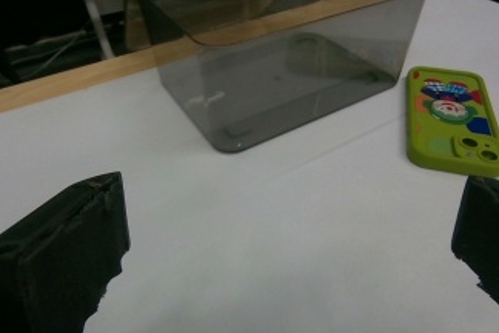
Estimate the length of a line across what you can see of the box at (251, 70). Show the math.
Actual span ≈ 24.8 cm
Opposite edges: (159, 70), (401, 70)
Span in the image = 401 - 159 = 242 px
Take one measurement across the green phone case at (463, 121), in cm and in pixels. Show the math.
Actual span ≈ 7.9 cm
Opposite edges: (408, 121), (496, 121)
Span in the image = 496 - 408 = 88 px
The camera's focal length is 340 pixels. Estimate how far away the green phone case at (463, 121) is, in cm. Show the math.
Distance from the camera = focal length * actual span / span in the image = 340 * 7.9 / 88 = 30.5 cm
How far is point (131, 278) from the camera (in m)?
0.21
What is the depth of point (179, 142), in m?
0.30
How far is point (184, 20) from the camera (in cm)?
37.4
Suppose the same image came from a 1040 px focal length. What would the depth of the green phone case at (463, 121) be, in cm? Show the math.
Distance from the camera = focal length * actual span / span in the image = 1040 * 7.9 / 88 = 93.4 cm
